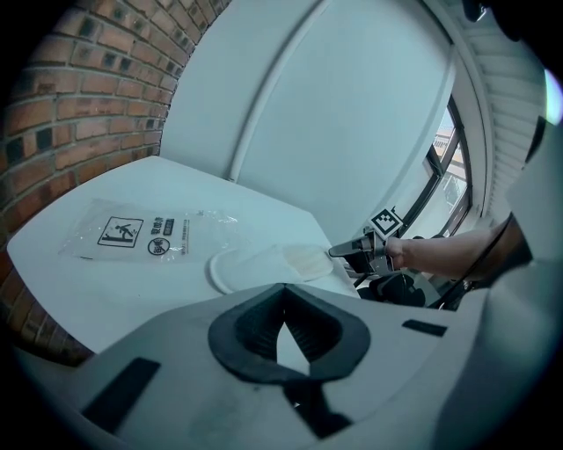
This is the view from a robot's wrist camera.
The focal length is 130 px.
- Is it more than 5 inches from the camera to the slipper at (264, 264)? True or false?
- True
- Verify: pixel (264, 167) has smaller depth from the camera than pixel (339, 318). True or false?
- False
- Could you estimate how far pixel (330, 199) is from the camera, in inches?
- 29.2 inches
- Looking at this photo, what's the depth of pixel (219, 160), in inches?
- 21.7 inches
- Between pixel (339, 318) and the slipper at (264, 264), how far is it, in inches?
- 9.1 inches
